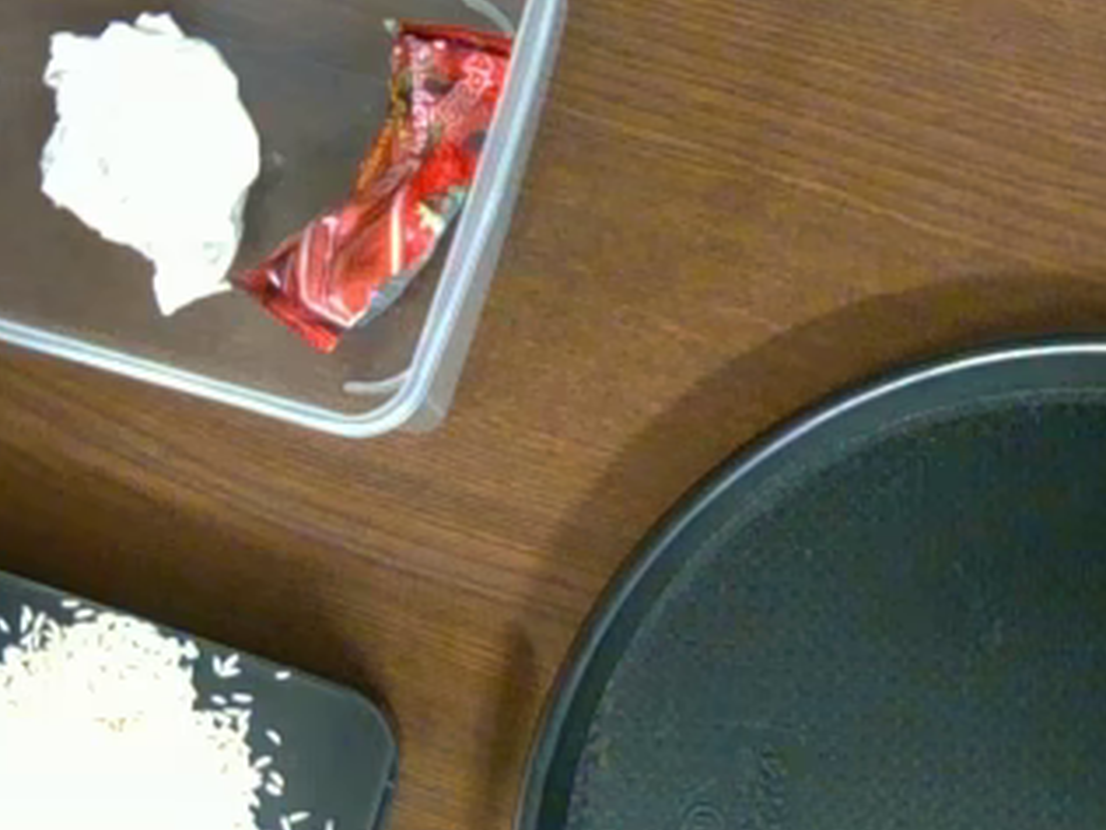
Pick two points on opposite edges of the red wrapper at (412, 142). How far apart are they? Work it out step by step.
Real size ≈ 11.6 cm
Edge pixels: (294, 328), (482, 33)
Size in the image = √((482 − 294)² + (328 − 33)²) = 350 px
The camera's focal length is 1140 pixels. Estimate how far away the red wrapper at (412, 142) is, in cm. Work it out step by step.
Depth = focal length × real size / size in the image = 1140 × 11.6 / 350 = 37.8 cm
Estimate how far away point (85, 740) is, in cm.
40.1
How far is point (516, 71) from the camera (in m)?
0.335
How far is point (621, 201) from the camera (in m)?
0.398
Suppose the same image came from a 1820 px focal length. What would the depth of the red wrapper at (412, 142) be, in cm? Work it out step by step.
Depth = focal length × real size / size in the image = 1820 × 11.6 / 350 = 60.3 cm
